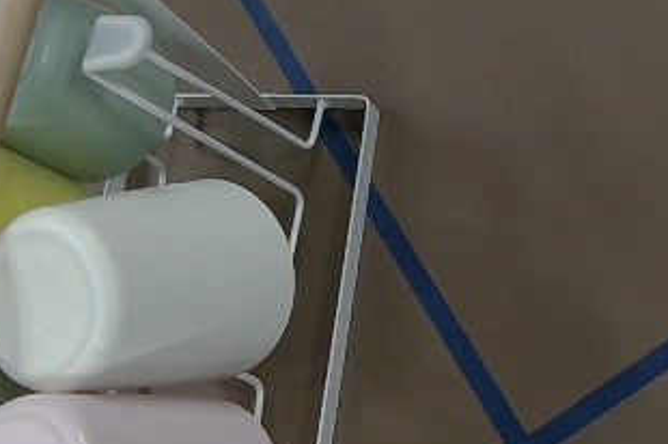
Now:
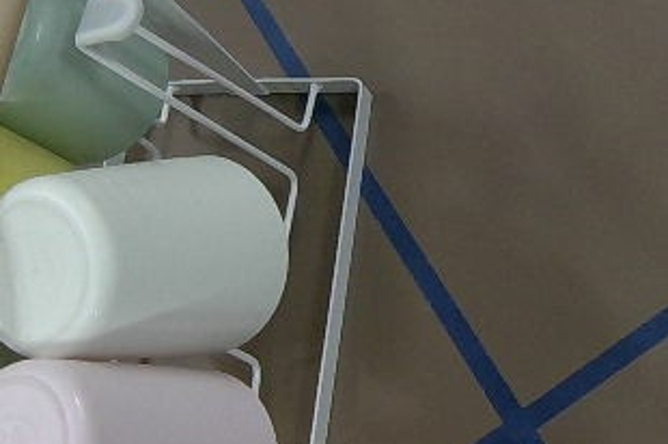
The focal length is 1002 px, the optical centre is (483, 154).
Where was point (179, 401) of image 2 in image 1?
[184, 436]
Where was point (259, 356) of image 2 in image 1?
[262, 377]
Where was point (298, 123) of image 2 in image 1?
[304, 141]
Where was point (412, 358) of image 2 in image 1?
[417, 382]
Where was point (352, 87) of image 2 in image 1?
[359, 104]
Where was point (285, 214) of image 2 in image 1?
[290, 235]
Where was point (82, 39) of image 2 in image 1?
[90, 66]
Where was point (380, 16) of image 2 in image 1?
[388, 31]
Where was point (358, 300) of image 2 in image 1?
[363, 321]
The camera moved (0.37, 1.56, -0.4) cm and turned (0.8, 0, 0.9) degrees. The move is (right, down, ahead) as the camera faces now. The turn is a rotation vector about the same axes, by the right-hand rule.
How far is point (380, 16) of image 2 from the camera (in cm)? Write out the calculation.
Same point in image 1: (388, 31)
Lens distortion: small
With the camera's turn undone = (388, 31) rotated by (-0.8, 0, -0.9) degrees = (386, 47)
Parallax in y = 47 - 16 = 31 px
Pixels from centre = 47 - 154 = -107 px
Depth = (focal length * move down - pixels from centre * move ahead) / parallax = (1002 * 1.56 - (-107) * (-0.4)) / 31 = (1563.12 - 42.8) / 31 = 1520.32 / 31 = 49.0 cm
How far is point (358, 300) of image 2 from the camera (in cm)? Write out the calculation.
Same point in image 1: (363, 321)
Lens distortion: small
With the camera's turn undone = (363, 321) rotated by (-0.8, 0, -0.9) degrees = (365, 337)
Parallax in y = 337 - 300 = 37 px
Pixels from centre = 337 - 154 = 183 px
Depth = (focal length * move down - pixels from centre * move ahead) / parallax = (1002 * 1.56 - 183 * (-0.4)) / 37 = (1563.12 - (-73.2)) / 37 = 1636.32 / 37 = 44.2 cm
